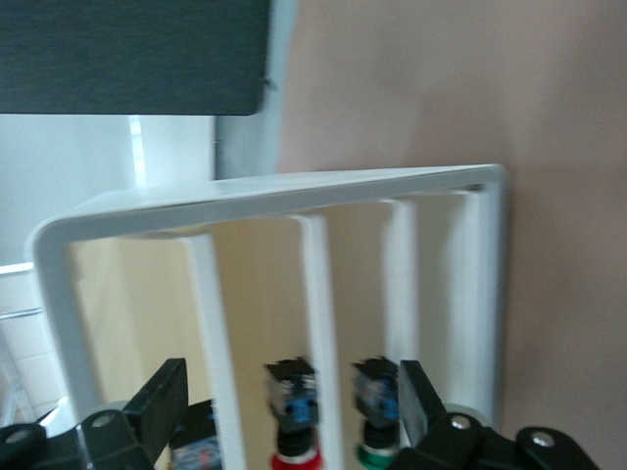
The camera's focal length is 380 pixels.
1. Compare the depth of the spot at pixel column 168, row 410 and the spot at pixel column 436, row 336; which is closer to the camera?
the spot at pixel column 168, row 410
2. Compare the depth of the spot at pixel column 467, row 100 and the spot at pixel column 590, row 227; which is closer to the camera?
the spot at pixel column 590, row 227
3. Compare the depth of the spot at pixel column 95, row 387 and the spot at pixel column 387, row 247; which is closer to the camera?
the spot at pixel column 95, row 387
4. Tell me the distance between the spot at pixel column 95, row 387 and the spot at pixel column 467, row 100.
approx. 317 mm
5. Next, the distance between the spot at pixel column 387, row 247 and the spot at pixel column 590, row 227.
approx. 126 mm
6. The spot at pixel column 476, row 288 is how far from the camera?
approx. 292 mm
